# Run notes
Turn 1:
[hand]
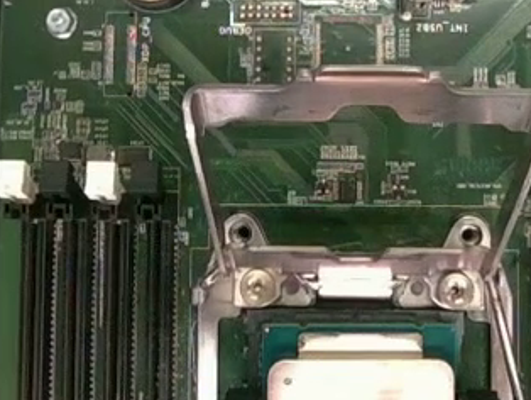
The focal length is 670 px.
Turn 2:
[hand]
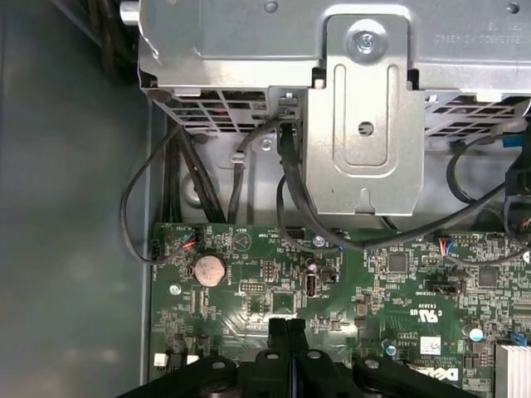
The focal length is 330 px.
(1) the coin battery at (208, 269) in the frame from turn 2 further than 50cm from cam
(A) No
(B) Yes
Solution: A
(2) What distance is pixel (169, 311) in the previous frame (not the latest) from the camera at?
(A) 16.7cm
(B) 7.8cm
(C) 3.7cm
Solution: A
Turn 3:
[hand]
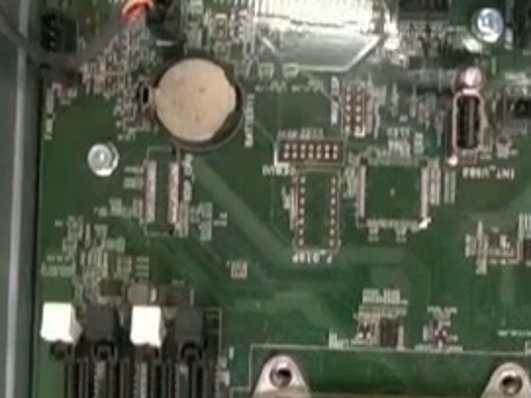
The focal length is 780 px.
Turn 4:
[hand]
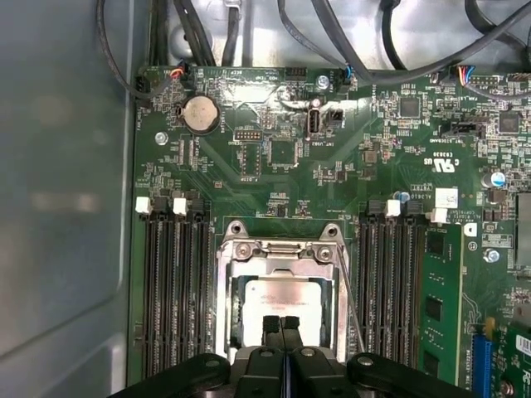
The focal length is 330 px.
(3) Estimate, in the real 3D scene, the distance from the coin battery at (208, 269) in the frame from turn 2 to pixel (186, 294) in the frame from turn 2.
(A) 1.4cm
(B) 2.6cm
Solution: B
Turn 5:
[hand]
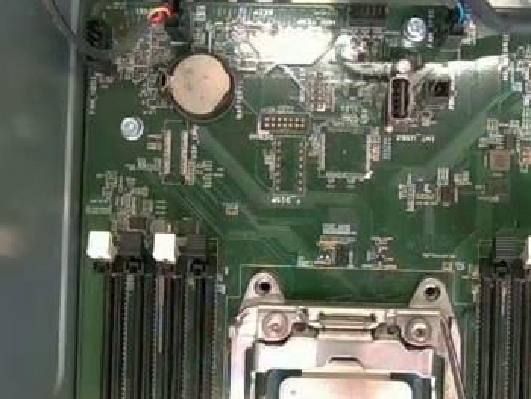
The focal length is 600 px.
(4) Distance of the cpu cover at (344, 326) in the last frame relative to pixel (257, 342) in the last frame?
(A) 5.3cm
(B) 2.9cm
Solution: B
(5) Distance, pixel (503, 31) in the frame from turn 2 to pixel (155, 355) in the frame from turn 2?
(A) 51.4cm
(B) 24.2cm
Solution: B
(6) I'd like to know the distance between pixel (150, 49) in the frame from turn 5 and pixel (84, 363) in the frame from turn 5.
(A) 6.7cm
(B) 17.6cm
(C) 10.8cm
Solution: C
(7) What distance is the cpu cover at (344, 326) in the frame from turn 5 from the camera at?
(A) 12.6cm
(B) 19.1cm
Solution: B
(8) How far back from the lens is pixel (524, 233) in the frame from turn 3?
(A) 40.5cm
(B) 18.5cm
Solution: B
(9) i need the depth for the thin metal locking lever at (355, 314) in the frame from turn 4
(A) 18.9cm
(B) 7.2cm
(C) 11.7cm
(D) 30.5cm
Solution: A
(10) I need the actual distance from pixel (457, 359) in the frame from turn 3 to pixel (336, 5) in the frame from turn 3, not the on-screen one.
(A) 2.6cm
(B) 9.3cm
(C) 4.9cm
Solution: B
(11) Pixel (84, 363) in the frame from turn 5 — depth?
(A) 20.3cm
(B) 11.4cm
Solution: A
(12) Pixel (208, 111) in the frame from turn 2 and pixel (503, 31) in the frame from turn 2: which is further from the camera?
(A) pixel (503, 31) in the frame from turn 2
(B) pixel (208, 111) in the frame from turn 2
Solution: B
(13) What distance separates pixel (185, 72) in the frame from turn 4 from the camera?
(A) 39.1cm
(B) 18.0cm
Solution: B
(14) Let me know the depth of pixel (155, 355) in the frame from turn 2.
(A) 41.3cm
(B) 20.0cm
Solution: B
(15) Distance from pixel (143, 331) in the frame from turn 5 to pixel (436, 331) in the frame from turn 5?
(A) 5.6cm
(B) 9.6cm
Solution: B
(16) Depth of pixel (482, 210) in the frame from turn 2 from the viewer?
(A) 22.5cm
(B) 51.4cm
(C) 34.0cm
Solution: A
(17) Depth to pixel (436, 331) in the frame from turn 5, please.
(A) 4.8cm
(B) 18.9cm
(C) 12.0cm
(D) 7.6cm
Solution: B
